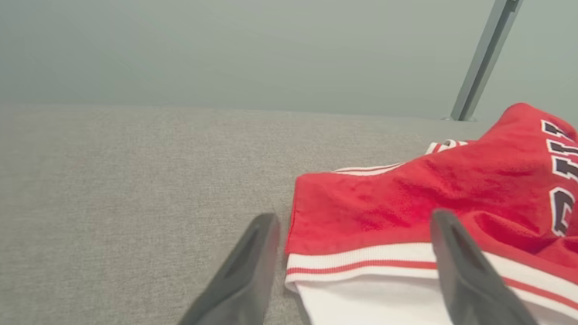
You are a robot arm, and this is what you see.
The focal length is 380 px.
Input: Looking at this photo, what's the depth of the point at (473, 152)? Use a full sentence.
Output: The point at (473, 152) sits 20.1 cm from the camera.
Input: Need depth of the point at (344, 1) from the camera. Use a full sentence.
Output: Measured from the camera, the point at (344, 1) is 62.8 cm away.
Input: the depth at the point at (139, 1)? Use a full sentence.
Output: The point at (139, 1) lies at roughly 58.3 cm from the camera.
